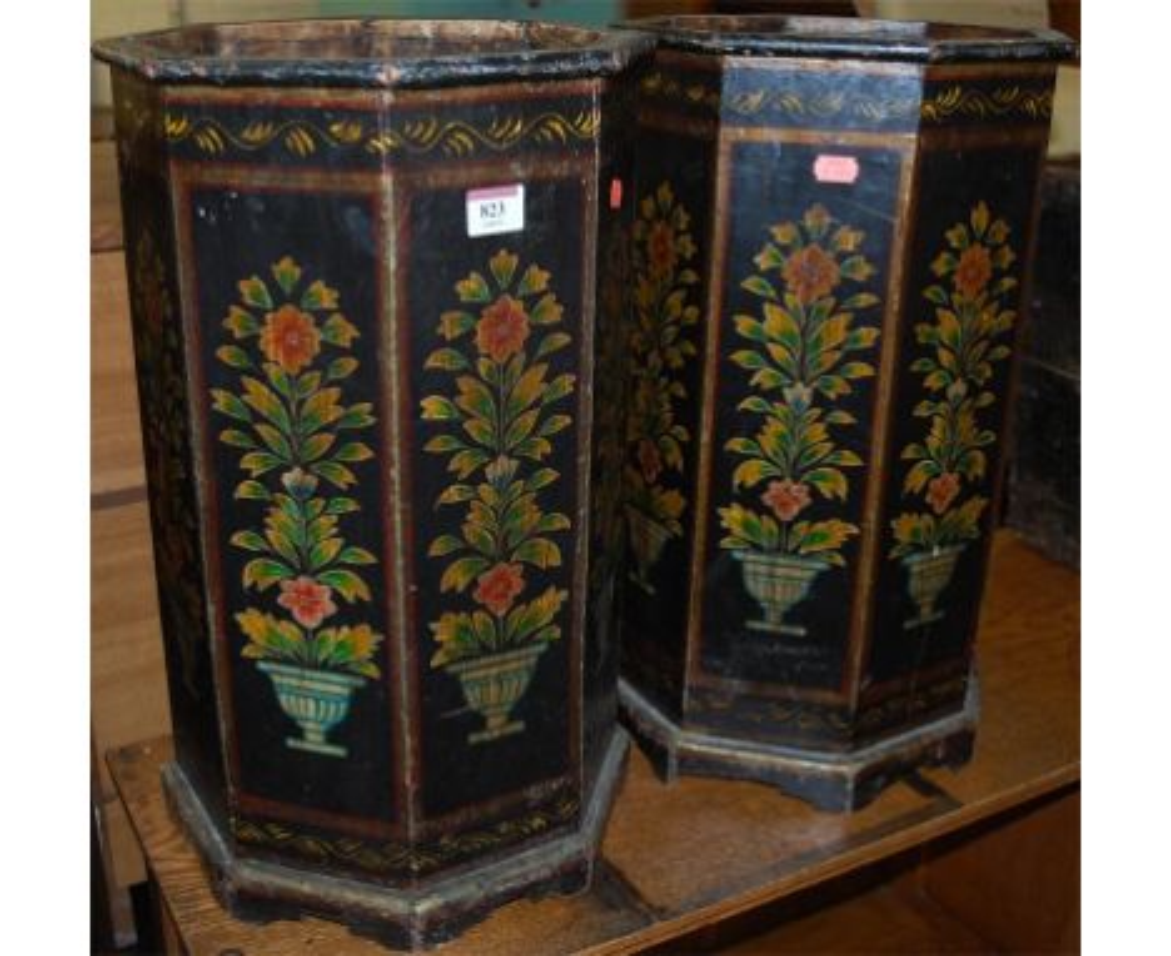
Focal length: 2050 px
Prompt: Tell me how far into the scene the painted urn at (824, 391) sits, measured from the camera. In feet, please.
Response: Its depth is about 4 ft.

